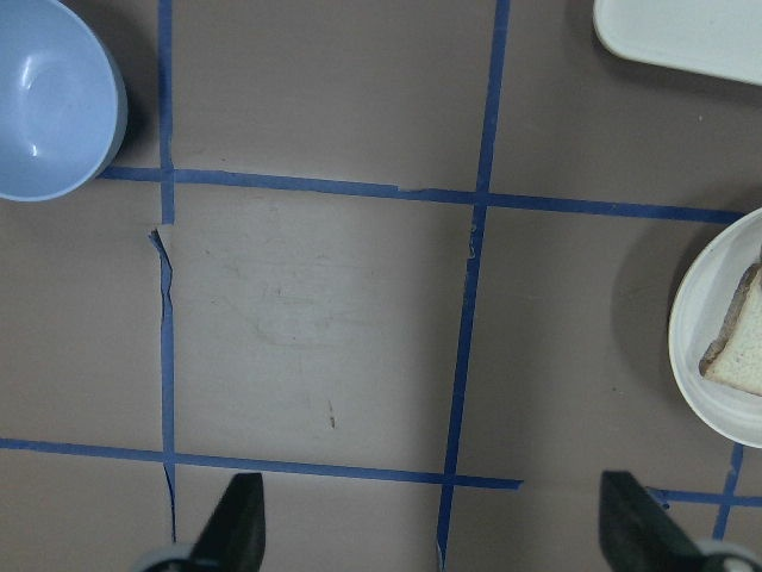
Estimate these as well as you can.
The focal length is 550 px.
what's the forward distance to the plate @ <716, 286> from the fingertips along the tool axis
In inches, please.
About 10.8 in.

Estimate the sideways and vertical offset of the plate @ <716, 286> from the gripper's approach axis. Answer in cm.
24.3 cm to the right / 2.8 cm up.

